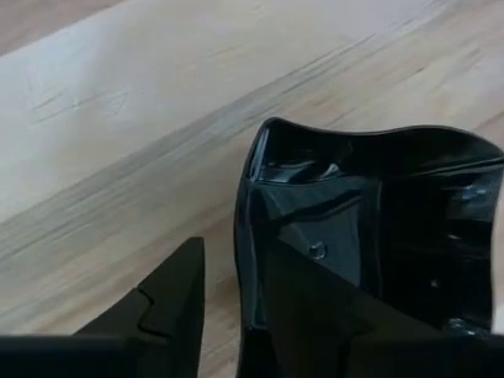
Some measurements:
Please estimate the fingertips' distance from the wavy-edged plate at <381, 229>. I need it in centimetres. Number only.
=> 5.7
